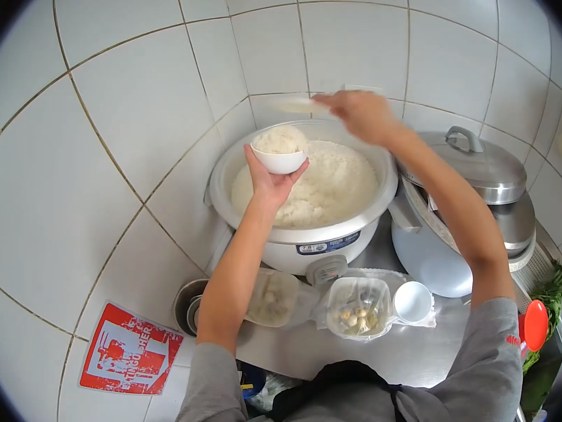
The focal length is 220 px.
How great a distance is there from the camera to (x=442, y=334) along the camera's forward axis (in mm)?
383

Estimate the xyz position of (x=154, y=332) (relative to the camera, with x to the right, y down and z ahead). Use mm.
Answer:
(-313, 293, 399)

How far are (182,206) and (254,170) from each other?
243 mm

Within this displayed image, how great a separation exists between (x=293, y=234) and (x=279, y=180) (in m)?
0.103

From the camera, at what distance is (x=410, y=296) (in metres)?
0.455

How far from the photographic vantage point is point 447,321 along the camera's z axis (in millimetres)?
399

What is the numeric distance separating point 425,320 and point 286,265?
42.5 centimetres

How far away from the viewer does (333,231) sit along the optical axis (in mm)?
376

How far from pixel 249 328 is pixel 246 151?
0.479 metres

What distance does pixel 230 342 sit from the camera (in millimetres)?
254

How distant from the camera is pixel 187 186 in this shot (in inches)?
19.58

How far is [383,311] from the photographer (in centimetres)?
44.4

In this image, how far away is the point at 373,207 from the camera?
0.384 m

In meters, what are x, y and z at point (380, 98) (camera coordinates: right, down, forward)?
(0.129, -0.148, 0.232)

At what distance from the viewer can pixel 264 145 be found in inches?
13.99

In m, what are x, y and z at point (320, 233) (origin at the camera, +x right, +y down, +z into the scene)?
(0.070, 0.041, 0.380)
